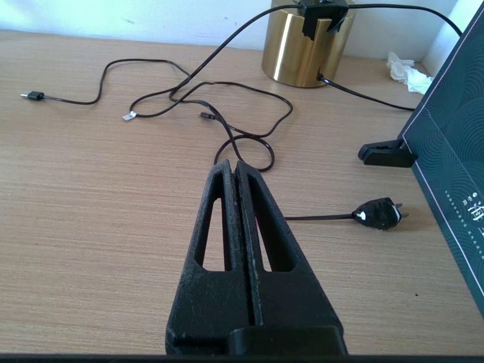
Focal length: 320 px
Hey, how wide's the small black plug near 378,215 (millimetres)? 31 mm
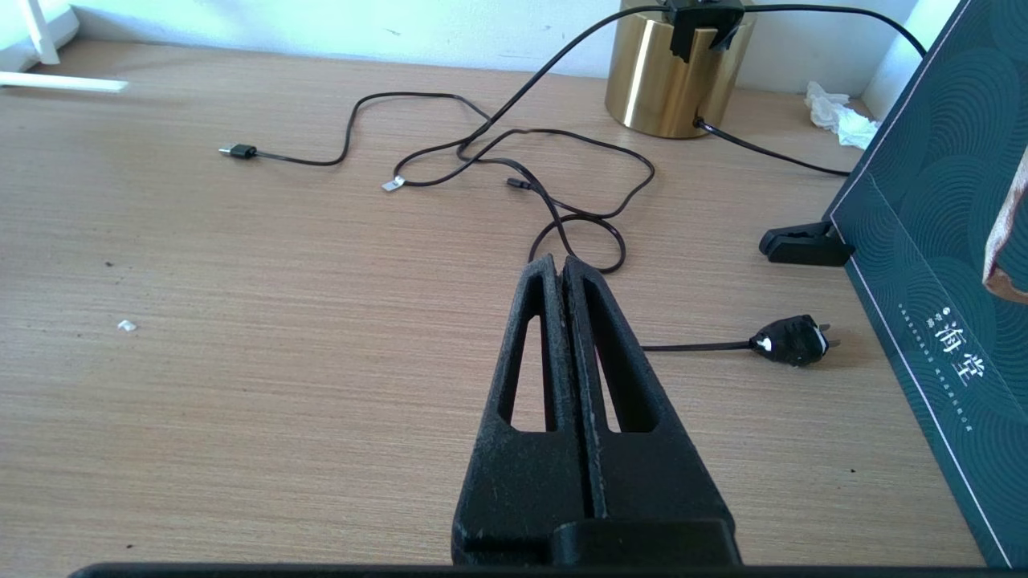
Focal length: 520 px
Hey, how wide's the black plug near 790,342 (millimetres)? 41 mm
